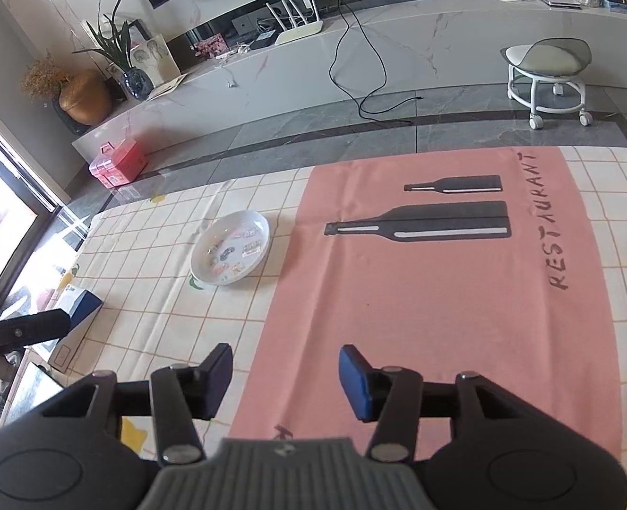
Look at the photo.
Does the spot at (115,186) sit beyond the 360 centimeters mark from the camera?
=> no
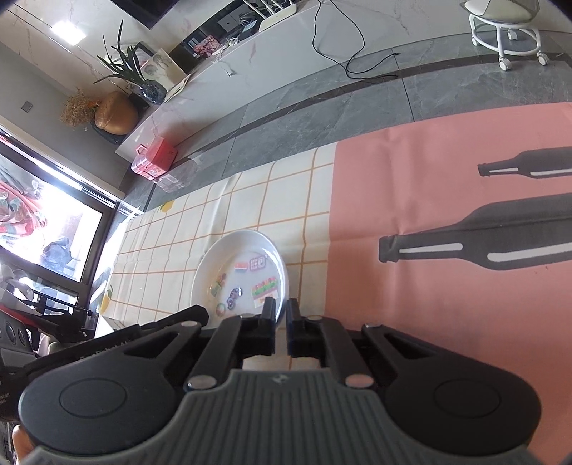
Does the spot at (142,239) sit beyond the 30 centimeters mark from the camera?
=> yes
